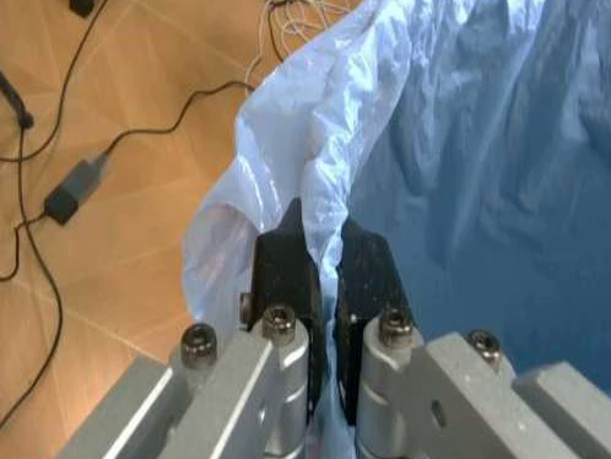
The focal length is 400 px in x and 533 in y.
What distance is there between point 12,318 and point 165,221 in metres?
0.356

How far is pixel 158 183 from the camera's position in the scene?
101.9 cm

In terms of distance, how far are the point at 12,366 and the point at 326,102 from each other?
0.875 m

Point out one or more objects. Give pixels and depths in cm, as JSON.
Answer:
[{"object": "bin", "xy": [481, 136], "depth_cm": 17.7}]

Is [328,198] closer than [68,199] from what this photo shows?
Yes

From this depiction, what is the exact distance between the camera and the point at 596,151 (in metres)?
0.174

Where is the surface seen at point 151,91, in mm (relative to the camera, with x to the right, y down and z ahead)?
(-451, -303, 1133)

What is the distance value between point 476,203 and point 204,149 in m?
1.011

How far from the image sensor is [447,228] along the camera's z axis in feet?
0.677

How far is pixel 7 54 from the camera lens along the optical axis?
0.995 m

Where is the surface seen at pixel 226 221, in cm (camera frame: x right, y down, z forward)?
(-2.8, -0.2, 14.1)

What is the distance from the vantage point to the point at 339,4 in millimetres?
1716

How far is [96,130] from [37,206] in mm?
218

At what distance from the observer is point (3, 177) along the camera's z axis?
86.5 cm

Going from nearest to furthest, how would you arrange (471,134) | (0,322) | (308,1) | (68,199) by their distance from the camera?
(471,134)
(0,322)
(68,199)
(308,1)

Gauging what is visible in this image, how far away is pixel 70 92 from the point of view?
3.354 ft

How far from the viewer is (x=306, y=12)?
1592mm

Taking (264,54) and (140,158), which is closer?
(140,158)
